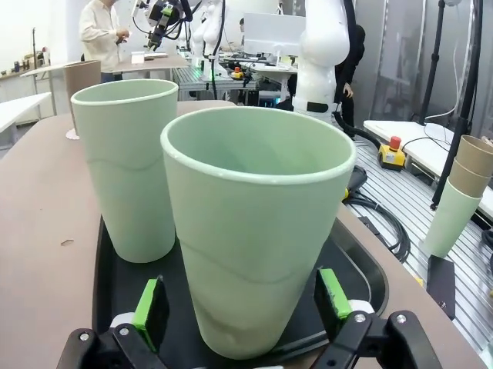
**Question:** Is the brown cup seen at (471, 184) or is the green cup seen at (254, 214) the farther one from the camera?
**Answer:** the brown cup

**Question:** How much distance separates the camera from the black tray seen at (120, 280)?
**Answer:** 21.8cm

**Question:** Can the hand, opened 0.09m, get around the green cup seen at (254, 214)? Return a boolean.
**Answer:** true

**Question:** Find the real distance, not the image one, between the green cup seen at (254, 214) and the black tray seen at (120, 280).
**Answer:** 18.0cm

